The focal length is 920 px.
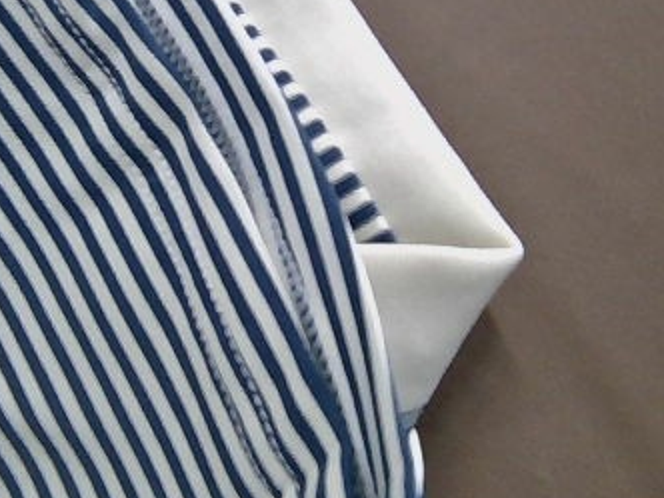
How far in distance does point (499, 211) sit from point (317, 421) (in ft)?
0.204

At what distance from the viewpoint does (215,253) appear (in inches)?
7.74

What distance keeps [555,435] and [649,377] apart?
24 mm

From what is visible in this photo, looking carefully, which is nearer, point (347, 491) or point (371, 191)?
point (347, 491)

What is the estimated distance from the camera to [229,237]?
0.197 metres

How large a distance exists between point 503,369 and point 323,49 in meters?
0.082

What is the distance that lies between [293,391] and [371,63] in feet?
0.245

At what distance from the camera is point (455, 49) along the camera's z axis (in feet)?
0.687

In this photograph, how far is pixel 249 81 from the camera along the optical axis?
200 millimetres

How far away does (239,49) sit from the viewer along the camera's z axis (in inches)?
7.92

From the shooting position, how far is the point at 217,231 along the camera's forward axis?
0.197 metres

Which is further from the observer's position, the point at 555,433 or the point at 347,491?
the point at 555,433

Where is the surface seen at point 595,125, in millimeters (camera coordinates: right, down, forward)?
(58, -27, 210)

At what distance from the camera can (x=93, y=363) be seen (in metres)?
0.197

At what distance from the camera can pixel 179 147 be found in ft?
0.654

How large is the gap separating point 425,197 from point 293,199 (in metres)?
0.031

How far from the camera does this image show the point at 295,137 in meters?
0.199

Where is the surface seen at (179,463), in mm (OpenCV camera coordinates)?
(-33, 46, 197)

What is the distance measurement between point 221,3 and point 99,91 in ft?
0.109

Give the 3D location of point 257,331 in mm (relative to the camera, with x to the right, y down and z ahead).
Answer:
(-16, 17, 195)
